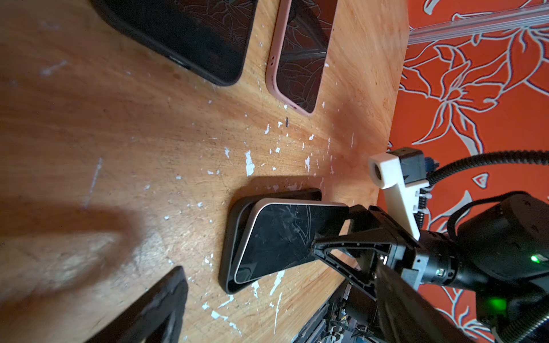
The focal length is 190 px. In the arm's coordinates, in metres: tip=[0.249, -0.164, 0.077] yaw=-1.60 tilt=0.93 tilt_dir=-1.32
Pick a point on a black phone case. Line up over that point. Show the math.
Black phone case: pixel (239, 213)
Spot straight below the gripper: (202, 229)
Gap right in the picture ≈ 0.027 m
Gap up in the picture ≈ 0.003 m
Picture right, in the arm's axes = (cos(yaw), sin(yaw)) = (cos(-1.60), sin(-1.60)) = (-0.029, -1.000)
Picture up, in the arm's axes = (-sin(yaw), cos(yaw)) = (1.000, -0.029)
Move = gap right · picture right + gap up · picture up = 0.027 · (-0.029, -1.000) + 0.003 · (1.000, -0.029) = (0.002, -0.027) m
New position = tip + move = (0.249, -0.164) + (0.002, -0.027) = (0.251, -0.191) m
Distance to move = √(0.002² + (-0.027)²) = 0.027 m
Lined up to begin with (within 0.02 m)? 0.027 ≥ 0.02, so no
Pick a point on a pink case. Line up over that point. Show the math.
Pink case: pixel (283, 17)
Spot straight below the gripper: (202, 229)
Gap right in the picture ≈ 0.078 m
Gap up in the picture ≈ 0.141 m
Picture right, in the arm's axes = (cos(yaw), sin(yaw)) = (cos(-1.60), sin(-1.60)) = (-0.029, -1.000)
Picture up, in the arm's axes = (-sin(yaw), cos(yaw)) = (1.000, -0.029)
Move = gap right · picture right + gap up · picture up = 0.078 · (-0.029, -1.000) + 0.141 · (1.000, -0.029) = (0.139, -0.082) m
New position = tip + move = (0.249, -0.164) + (0.139, -0.082) = (0.388, -0.246) m
Distance to move = √(0.139² + (-0.082)²) = 0.161 m
Lined up to begin with (within 0.02 m)? 0.161 ≥ 0.02, so no
